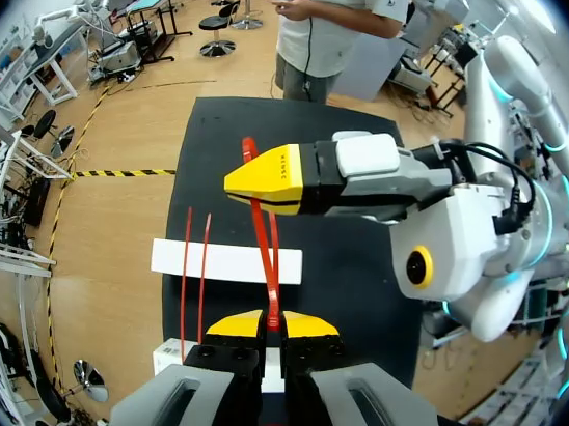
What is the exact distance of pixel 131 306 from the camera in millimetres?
1026

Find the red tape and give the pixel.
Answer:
(264,238)

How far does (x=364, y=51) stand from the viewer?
3.985 ft

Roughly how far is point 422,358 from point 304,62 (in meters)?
2.016

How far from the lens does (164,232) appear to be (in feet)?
3.903

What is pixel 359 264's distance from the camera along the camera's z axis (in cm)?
51.5

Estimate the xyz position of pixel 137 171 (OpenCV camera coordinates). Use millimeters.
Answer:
(-1020, -297, 1268)

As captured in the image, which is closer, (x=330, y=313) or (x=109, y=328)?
(x=330, y=313)

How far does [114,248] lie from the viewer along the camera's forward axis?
3.626 ft

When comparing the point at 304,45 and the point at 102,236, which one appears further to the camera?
the point at 102,236

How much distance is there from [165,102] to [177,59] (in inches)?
26.38

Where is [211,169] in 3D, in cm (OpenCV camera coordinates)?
(-18.4, -11.1, 52.8)

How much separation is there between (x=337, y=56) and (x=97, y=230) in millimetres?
1690

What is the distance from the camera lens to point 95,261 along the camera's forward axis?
1.051 m

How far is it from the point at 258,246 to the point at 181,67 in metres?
2.056

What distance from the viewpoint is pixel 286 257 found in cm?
38.7

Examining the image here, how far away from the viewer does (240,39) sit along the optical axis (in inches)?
71.67

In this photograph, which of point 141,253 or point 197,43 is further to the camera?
point 197,43
